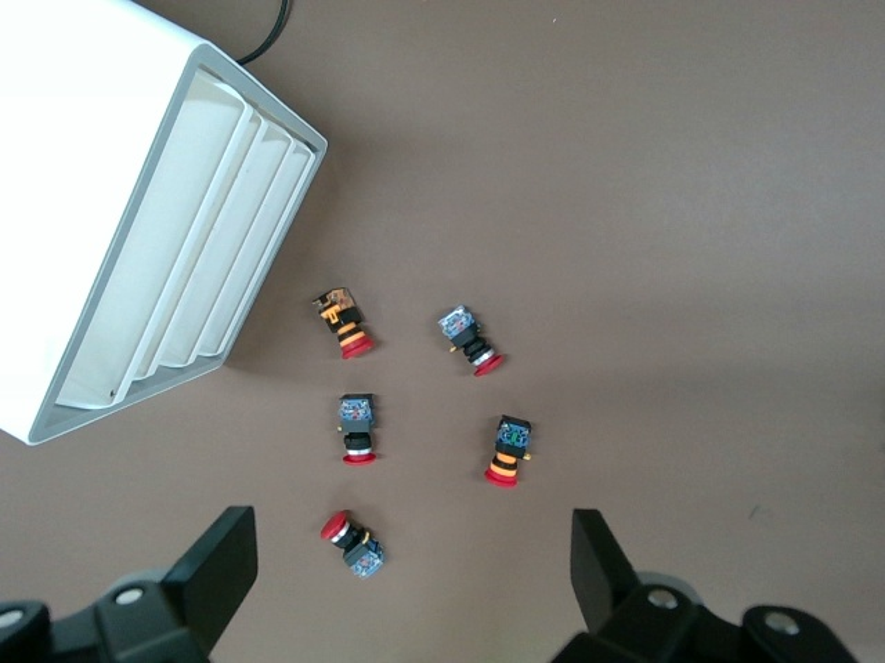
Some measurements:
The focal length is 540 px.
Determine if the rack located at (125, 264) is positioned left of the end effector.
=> yes
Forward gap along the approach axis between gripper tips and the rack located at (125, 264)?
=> The rack located at (125, 264) is 21.1 centimetres ahead.
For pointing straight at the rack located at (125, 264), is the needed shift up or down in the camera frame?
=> The answer is up.
